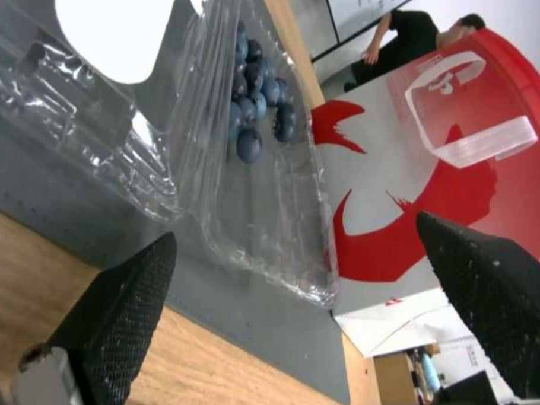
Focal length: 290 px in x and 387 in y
[INFO] depth at the spot at (479, 206): 32.8cm
[INFO] depth at the spot at (263, 83): 25.2cm
[INFO] depth at the spot at (520, 128): 30.5cm
[INFO] depth at the spot at (319, 39): 287.1cm
[INFO] depth at the spot at (343, 219): 40.6cm
[INFO] depth at the spot at (215, 231): 17.1cm
[INFO] the spot at (104, 95) depth estimate: 12.4cm
